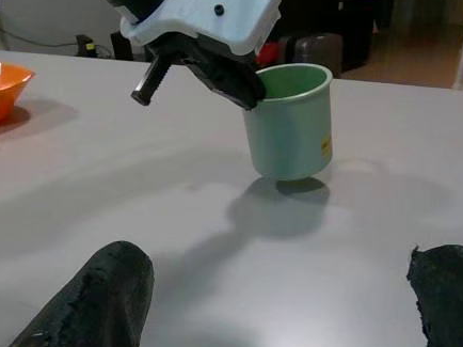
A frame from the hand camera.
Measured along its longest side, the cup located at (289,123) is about 10.7 cm.
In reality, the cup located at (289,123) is 7.2 cm wide.
